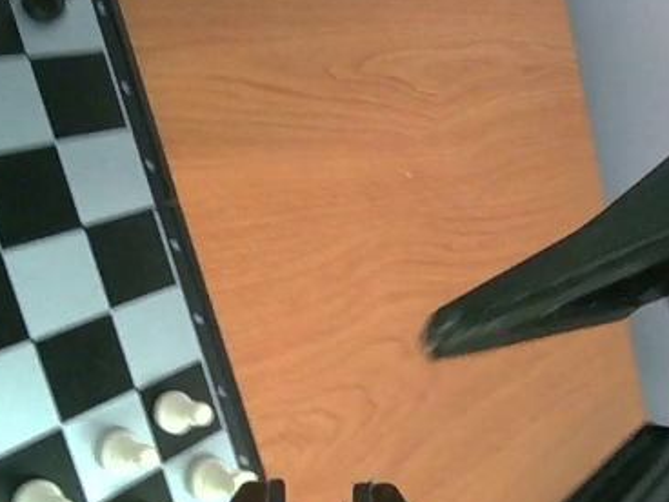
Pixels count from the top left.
The camera is separated from pixel x=649, y=388 by 28 in.
Taking depth into account, pixel x=649, y=388 and pixel x=624, y=499 are 6 in apart.
The depth of pixel x=29, y=335 is 9 in.
The camera is separated from pixel x=624, y=499 by 23 in.
